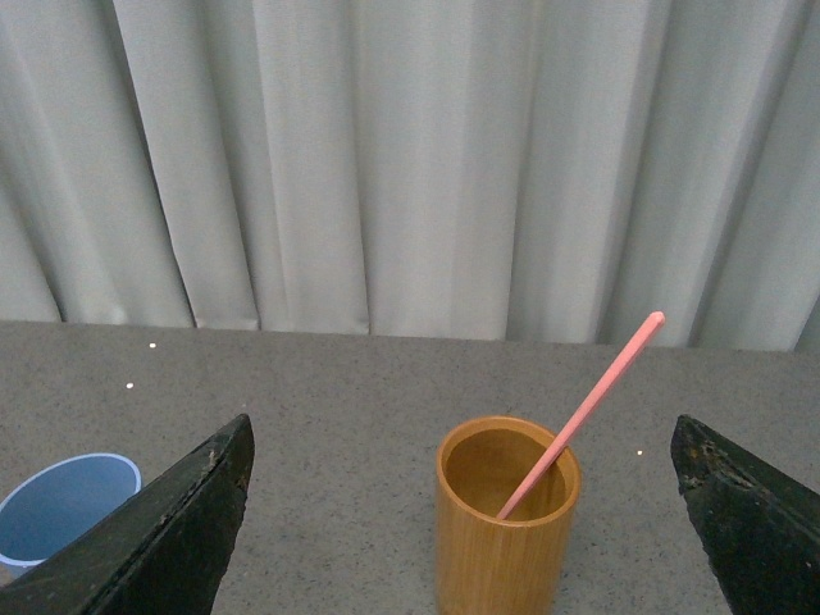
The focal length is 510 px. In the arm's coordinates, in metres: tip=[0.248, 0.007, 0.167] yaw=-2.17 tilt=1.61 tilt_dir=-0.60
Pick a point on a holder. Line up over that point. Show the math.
Holder: at (508, 564)
Going straight down, the gripper lands: below the image
Offset right in the image ≈ 0.039 m
Offset up in the image ≈ 0.101 m
Image right, in the arm's axes = (cos(yaw), sin(yaw)) = (cos(-2.17), sin(-2.17)) = (-0.564, -0.826)
Image up, in the arm's axes = (-sin(yaw), cos(yaw)) = (0.826, -0.564)
Move = offset right · image right + offset up · image up = 0.039 · (-0.564, -0.826) + 0.101 · (0.826, -0.564) = (0.061, -0.089) m
Target = tip + move = (0.248, 0.007) + (0.061, -0.089) = (0.309, -0.082) m
Distance to move = √(0.061² + (-0.089)²) = 0.108 m
Lined up to begin with (within 0.02 m)? 0.108 ≥ 0.02, so no
